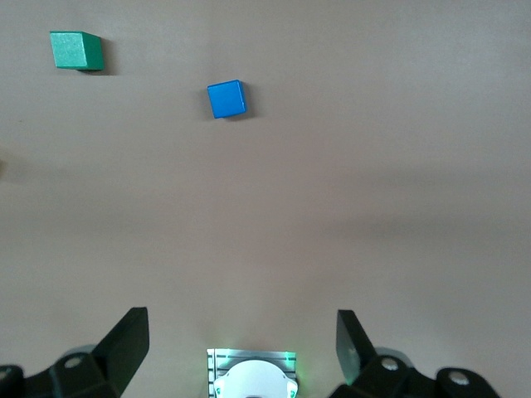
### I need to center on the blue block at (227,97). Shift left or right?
left

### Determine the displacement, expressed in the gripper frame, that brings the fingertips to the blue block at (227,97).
4.7 cm to the left, 17.8 cm up, 34.8 cm forward

